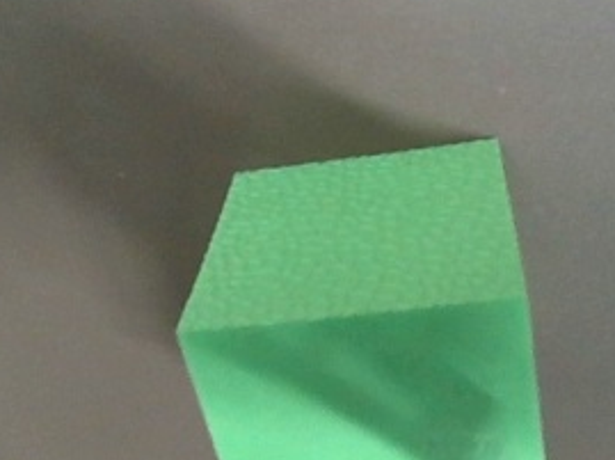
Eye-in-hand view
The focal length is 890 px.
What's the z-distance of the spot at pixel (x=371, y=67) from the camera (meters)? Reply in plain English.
Looking through the camera, the spot at pixel (x=371, y=67) is about 0.184 meters away.
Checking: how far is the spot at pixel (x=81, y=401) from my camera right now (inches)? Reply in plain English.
From where the picture was taken, the spot at pixel (x=81, y=401) is about 9.4 inches away.
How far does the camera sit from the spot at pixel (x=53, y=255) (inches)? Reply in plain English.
Looking through the camera, the spot at pixel (x=53, y=255) is about 8.5 inches away.
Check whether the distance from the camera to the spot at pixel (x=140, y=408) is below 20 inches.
Yes.
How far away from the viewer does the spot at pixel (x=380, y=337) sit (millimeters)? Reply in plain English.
Looking through the camera, the spot at pixel (x=380, y=337) is about 140 millimeters away.
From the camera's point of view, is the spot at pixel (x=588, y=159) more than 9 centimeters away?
Yes.
